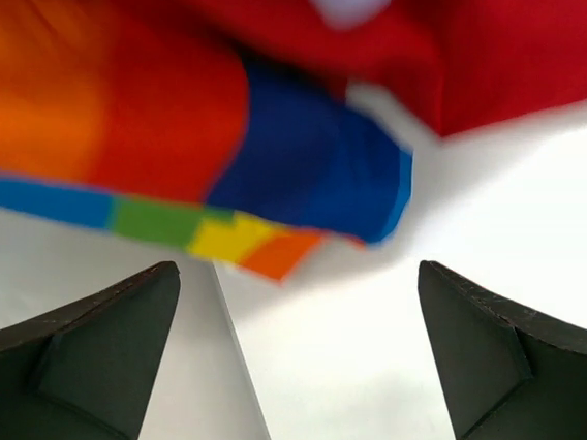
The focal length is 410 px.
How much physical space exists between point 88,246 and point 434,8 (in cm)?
40.2

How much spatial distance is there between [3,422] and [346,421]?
1.188 feet

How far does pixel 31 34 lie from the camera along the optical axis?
0.16 metres

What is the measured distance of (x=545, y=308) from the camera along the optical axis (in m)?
0.28

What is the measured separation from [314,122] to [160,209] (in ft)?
0.36

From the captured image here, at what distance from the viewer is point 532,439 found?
0.237 feet

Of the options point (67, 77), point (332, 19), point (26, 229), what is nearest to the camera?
point (67, 77)

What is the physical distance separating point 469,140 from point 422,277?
213mm

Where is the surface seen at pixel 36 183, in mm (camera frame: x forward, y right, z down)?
(200, -124, -18)

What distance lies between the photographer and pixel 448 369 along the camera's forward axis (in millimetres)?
117

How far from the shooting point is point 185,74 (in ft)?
0.63

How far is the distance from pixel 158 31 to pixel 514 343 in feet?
0.61

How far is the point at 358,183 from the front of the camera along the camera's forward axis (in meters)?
0.27

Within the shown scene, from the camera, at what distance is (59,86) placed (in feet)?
0.54

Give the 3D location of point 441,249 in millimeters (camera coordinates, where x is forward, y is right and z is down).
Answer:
(329, 123, 24)

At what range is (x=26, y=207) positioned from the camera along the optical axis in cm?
21.1

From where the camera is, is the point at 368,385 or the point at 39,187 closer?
the point at 39,187

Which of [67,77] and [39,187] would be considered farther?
[39,187]

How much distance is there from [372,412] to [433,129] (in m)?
0.26

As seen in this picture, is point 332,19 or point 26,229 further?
point 26,229

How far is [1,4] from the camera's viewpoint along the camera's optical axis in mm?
155

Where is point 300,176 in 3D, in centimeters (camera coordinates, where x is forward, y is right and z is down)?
(24.7, 0.4, -2.7)

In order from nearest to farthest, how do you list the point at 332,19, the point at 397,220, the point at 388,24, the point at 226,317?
the point at 332,19
the point at 388,24
the point at 397,220
the point at 226,317
